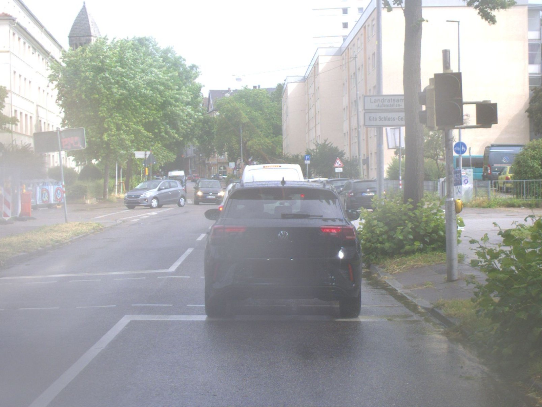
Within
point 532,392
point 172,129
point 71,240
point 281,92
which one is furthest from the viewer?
point 172,129

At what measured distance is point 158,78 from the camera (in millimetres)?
74322

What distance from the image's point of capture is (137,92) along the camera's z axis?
74.2 meters

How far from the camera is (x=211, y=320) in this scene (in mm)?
12515

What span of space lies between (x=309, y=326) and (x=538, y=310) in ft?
13.0

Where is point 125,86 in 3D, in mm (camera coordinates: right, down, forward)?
(-9430, -7524, 75019)

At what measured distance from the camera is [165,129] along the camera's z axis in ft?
252

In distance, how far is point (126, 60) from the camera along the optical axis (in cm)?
7832

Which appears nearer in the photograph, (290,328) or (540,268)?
(540,268)

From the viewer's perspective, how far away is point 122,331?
1201cm

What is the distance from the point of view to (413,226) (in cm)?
2040

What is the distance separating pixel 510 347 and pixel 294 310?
3.30 m

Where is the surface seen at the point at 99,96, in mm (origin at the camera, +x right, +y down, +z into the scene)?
(-11220, -6968, 75805)

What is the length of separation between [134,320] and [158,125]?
216 ft

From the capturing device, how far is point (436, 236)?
797 inches

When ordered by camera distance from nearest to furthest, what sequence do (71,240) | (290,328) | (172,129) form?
(290,328) < (71,240) < (172,129)

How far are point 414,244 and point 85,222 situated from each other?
20.2 meters

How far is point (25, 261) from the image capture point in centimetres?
2364

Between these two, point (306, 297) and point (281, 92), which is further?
point (281, 92)

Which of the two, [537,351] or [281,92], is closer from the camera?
[537,351]

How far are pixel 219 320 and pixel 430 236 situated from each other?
8483 mm

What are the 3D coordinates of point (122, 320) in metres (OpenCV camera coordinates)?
(-1.66, 1.29, 12.93)

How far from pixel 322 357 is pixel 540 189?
3842 cm
